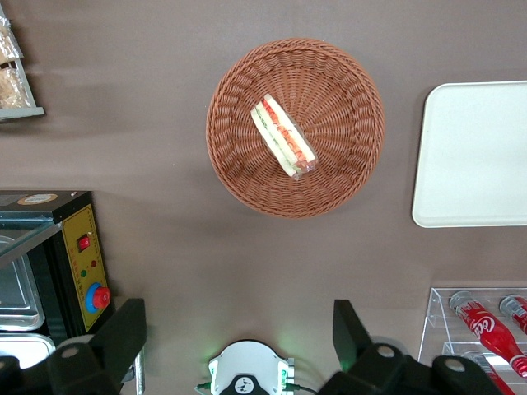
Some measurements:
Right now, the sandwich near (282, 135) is 364 mm from the gripper tips.
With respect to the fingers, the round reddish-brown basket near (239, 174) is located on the left.
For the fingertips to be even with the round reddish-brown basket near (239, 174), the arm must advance 430 mm.
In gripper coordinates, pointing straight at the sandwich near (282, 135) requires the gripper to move up.
